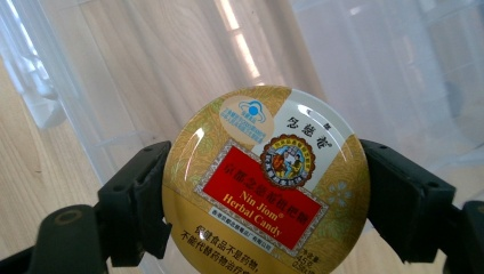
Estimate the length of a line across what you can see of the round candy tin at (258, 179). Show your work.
Actual size ≈ 6.6 cm
Edges: (163, 179), (368, 179)
Size in the image = 368 − 163 = 205 px
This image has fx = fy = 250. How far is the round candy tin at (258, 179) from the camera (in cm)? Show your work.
Distance = focal length × actual size ÷ size in the image = 250 × 6.6 ÷ 205 = 8.0 cm
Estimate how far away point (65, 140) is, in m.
0.20
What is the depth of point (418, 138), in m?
0.26
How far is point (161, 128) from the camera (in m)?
0.21
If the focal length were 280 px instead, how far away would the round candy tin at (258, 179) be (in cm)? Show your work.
Distance = focal length × actual size ÷ size in the image = 280 × 6.6 ÷ 205 = 9.0 cm
